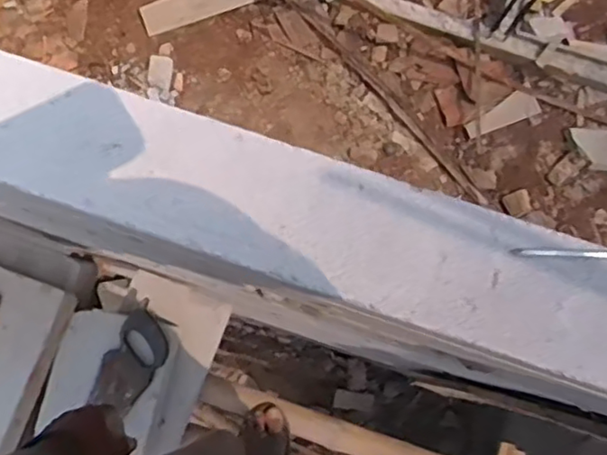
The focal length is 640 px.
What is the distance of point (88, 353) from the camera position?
3.959 feet

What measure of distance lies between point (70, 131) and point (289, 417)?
106.4cm

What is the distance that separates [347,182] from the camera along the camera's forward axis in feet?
1.166

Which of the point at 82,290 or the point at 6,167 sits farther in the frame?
the point at 82,290

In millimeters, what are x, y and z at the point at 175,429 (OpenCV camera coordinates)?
(-254, 400, 1269)

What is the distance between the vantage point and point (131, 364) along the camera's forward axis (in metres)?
1.151

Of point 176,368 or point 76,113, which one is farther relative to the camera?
point 176,368

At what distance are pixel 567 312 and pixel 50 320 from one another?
95.7cm

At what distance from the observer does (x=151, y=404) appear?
116.7 centimetres

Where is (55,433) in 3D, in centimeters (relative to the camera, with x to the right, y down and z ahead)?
(-21.7, 18.0, 55.8)

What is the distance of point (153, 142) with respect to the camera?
1.174 ft

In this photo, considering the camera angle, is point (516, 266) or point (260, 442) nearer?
point (516, 266)

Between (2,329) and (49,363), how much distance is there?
0.104m

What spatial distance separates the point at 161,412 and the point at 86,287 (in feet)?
0.902

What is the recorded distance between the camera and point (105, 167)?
356mm

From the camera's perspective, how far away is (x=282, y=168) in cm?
35.3

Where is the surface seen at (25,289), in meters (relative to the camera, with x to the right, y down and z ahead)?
(-0.481, 0.108, 1.105)

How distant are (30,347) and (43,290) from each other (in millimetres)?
99

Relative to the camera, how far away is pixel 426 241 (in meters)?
0.350

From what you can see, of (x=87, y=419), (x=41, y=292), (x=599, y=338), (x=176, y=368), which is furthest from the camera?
(x=176, y=368)

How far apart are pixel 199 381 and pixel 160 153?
3.288ft

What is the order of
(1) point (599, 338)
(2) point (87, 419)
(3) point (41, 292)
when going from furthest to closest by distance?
(3) point (41, 292) > (2) point (87, 419) > (1) point (599, 338)

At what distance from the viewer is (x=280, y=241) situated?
349 mm
